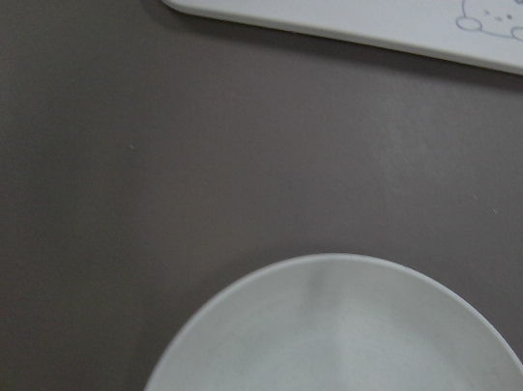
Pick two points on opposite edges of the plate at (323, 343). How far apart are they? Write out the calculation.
Actual size ≈ 17.4 cm
Edges: (160, 359), (517, 359)
Size in the image = 517 - 160 = 357 px
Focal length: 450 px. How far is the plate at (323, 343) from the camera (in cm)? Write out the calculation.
Depth = focal length * actual size / size in the image = 450 * 17.4 / 357 = 21.9 cm
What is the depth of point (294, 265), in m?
0.227
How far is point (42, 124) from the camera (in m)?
0.267
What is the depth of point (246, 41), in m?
0.302
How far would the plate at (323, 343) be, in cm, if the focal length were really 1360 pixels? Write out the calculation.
Depth = focal length * actual size / size in the image = 1360 * 17.4 / 357 = 66.3 cm
